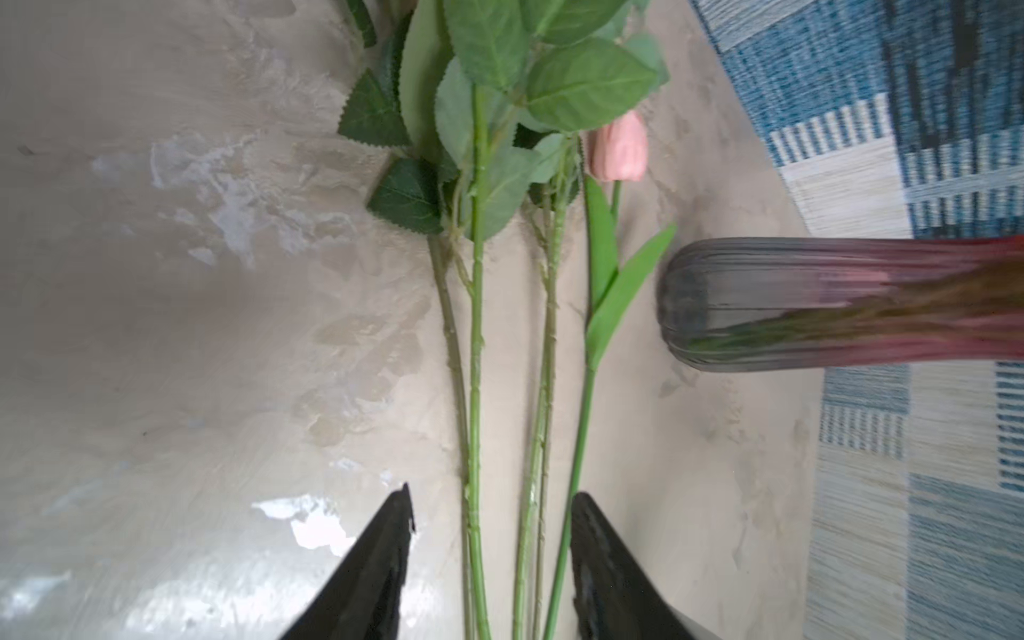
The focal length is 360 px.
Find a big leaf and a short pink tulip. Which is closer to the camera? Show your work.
Big leaf: at (588, 81), depth ≈ 14.3 cm
Short pink tulip: at (616, 154), depth ≈ 22.4 cm
Comparison: 14.3 < 22.4
Closer: big leaf
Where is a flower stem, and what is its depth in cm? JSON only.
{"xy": [481, 150], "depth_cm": 15.2}
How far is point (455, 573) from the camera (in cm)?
18.0
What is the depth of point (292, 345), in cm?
13.8
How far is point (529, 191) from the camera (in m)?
0.201
